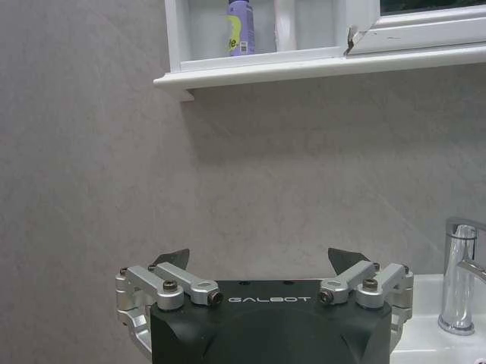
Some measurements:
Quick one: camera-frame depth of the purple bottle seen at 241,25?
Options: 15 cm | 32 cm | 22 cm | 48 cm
48 cm
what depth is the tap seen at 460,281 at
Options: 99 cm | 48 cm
48 cm
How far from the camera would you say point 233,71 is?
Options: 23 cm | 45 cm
45 cm
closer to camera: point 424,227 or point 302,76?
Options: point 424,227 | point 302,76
point 302,76
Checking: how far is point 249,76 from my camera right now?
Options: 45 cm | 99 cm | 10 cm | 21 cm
45 cm
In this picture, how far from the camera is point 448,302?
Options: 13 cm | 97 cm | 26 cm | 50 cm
50 cm
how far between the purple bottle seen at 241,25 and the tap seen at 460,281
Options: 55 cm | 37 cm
55 cm
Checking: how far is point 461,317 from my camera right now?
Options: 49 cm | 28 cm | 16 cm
49 cm
